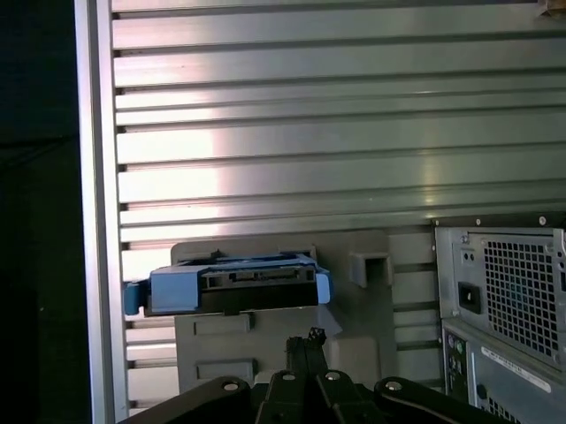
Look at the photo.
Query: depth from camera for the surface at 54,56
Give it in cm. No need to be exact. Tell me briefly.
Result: The surface at 54,56 sits 120 cm from the camera.
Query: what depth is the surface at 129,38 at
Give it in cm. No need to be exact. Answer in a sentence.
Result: The estimated depth of the surface at 129,38 from the camera is 36 cm.
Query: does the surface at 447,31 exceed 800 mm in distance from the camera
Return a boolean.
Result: False
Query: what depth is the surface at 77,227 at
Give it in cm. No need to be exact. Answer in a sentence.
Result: In camera coordinates, the surface at 77,227 has a depth of 116 cm.
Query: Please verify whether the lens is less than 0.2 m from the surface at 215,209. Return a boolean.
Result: False
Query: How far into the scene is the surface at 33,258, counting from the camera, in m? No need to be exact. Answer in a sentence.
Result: The estimated depth of the surface at 33,258 from the camera is 1.15 m.
